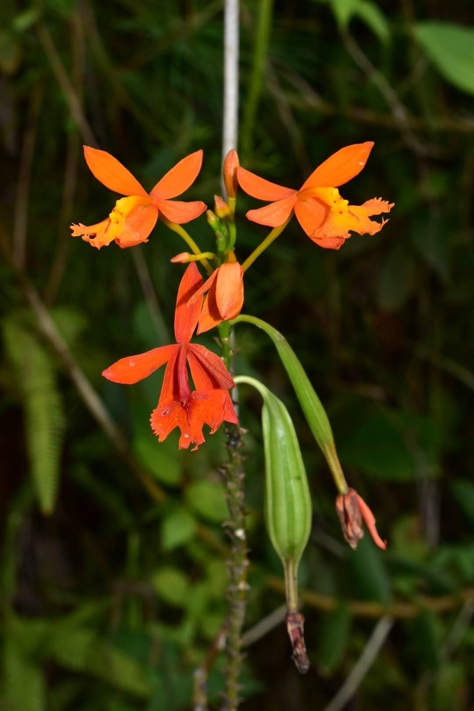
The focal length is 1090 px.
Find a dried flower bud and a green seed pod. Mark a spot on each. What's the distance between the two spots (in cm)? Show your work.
Dried flower bud: pixel (355, 517), depth ~ 20.9 cm
Green seed pod: pixel (285, 505), depth ~ 20.9 cm
Difference in the image plane ~ 1.4 cm
Depth difference = 20.9 - 20.9 = 0.0 cm
Distance = sqrt(difference in the image plane**2 + depth difference**2) = sqrt(1.4**2 + 0.0**2) = 1.4 cm
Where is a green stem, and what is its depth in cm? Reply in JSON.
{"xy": [187, 241], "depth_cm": 19.9}
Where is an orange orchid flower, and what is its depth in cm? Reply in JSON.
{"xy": [178, 378], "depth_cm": 20.3}
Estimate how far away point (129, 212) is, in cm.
20.0
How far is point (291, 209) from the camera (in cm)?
19.5
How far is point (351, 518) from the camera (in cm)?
20.9
